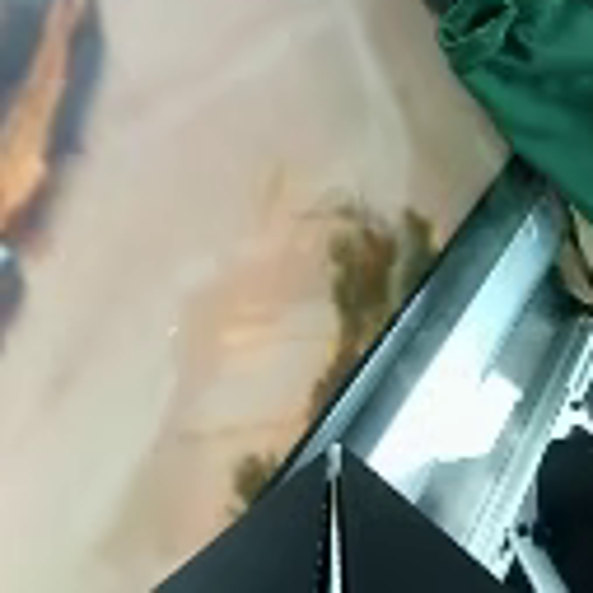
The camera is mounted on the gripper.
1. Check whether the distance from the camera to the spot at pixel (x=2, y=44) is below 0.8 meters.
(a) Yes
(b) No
(a)
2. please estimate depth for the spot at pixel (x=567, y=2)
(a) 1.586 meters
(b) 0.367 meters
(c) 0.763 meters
(c)
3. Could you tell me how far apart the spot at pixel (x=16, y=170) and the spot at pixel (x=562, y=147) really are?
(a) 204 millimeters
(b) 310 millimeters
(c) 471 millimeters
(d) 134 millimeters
(c)
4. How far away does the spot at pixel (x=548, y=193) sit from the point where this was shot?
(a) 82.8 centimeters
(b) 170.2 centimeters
(a)
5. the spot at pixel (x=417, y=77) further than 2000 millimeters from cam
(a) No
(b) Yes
(a)
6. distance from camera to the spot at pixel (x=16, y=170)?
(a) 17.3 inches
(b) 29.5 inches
(a)
